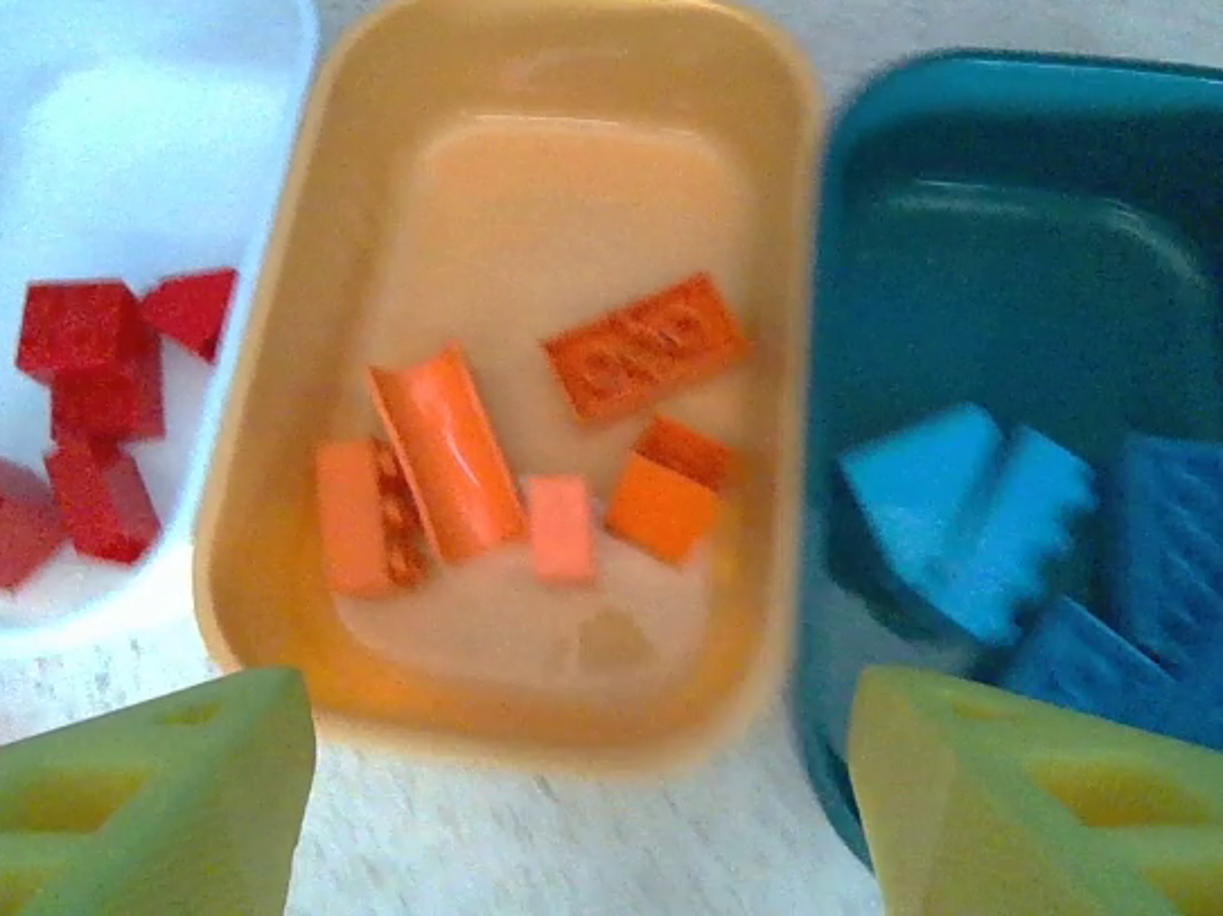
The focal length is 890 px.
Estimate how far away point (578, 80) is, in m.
0.33
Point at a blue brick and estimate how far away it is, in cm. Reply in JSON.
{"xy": [1188, 538], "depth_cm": 26.5}
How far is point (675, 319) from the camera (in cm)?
29.8
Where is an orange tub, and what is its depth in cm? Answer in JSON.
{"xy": [526, 154], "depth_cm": 34.5}
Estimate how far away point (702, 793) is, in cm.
27.4
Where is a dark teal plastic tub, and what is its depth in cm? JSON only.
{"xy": [1052, 233], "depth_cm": 31.9}
